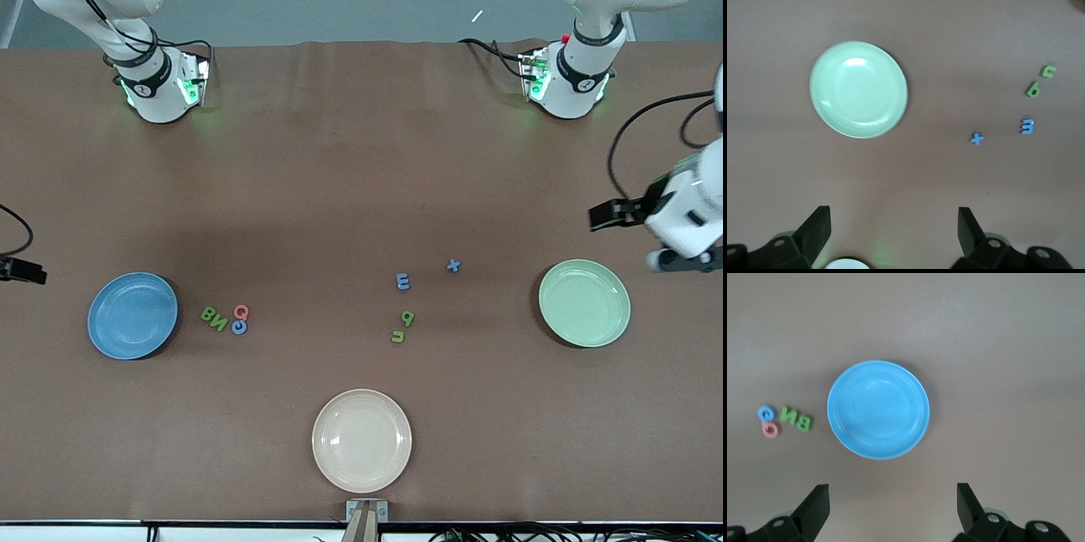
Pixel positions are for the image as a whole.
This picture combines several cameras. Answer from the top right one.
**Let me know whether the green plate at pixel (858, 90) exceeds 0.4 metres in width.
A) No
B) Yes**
A

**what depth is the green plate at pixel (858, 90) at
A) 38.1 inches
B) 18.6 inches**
B

